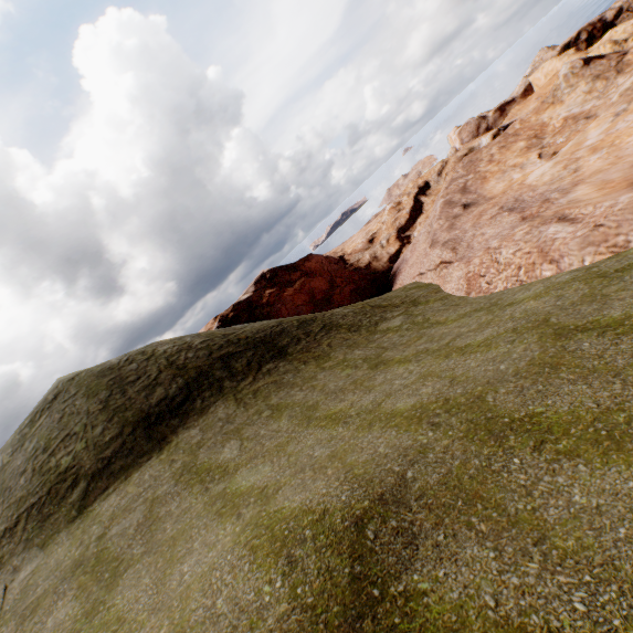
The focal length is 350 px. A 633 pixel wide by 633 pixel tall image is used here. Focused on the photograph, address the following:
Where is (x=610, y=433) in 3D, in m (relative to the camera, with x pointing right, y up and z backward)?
(3.68, -1.46, -4.43)

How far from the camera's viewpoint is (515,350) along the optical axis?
7.41 meters

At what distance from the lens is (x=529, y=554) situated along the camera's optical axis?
3591 mm

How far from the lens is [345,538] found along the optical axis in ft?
15.0

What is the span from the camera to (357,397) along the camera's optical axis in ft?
34.0

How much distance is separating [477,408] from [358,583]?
348 cm

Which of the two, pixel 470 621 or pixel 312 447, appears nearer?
pixel 470 621

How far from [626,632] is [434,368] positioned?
6558 millimetres

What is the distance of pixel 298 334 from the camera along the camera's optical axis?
18177 millimetres

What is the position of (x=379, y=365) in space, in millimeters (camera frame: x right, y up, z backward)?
(2170, -1655, -12180)

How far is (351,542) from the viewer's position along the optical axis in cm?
450

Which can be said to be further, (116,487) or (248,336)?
(248,336)

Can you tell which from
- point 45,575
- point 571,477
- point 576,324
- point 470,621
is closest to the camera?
point 470,621

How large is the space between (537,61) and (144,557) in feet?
295

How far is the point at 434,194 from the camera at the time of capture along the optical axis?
47592mm

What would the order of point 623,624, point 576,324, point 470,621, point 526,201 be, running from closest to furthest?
point 623,624
point 470,621
point 576,324
point 526,201

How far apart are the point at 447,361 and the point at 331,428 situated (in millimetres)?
3416

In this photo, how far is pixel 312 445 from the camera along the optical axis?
338 inches

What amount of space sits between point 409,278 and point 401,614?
26.8 metres

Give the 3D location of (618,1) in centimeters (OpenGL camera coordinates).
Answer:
(5012, 5232, -5640)

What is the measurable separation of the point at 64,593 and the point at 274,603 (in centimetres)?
800

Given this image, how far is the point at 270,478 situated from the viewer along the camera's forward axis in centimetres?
817

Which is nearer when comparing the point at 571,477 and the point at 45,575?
the point at 571,477
